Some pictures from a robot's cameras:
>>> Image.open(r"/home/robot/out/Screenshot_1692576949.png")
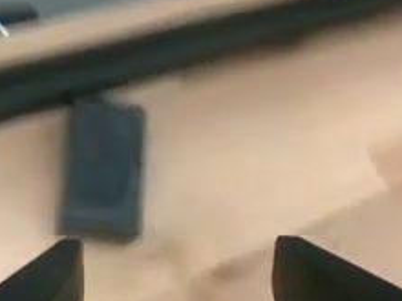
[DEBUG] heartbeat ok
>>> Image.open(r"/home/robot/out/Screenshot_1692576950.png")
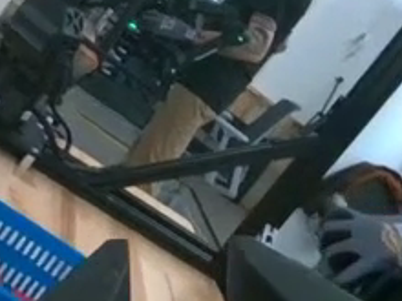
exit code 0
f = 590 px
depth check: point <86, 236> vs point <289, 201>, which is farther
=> It's point <289, 201>.
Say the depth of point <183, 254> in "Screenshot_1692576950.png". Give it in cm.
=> Around 81.3 cm.
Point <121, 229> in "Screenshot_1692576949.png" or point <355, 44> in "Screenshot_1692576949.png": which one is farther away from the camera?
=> Point <355, 44> in "Screenshot_1692576949.png" is further away.
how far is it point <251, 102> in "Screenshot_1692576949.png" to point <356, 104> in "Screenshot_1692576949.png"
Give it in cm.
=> Just about 6.6 cm.
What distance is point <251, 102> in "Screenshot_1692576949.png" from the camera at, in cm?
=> About 31.9 cm.
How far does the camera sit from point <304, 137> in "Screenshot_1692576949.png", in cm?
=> The depth is 32.3 cm.
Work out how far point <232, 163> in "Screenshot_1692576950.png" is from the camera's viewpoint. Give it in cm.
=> It's 77.9 cm away.
